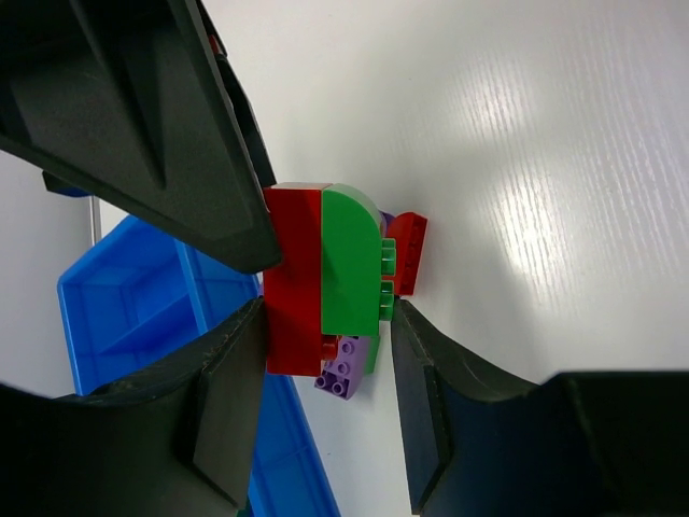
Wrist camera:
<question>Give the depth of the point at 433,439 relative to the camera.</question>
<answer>about 3.1in</answer>
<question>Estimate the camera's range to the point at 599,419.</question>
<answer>about 1.3in</answer>
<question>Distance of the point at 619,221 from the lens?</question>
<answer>about 10.7in</answer>
